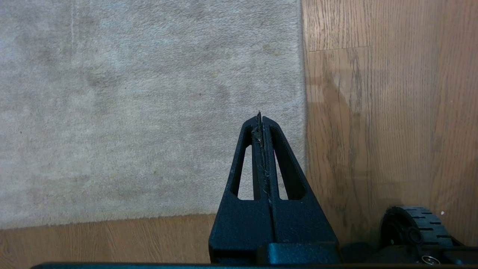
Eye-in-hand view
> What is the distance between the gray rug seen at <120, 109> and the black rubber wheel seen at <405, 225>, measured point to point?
25.5 in
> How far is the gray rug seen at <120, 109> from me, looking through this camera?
21.1 in
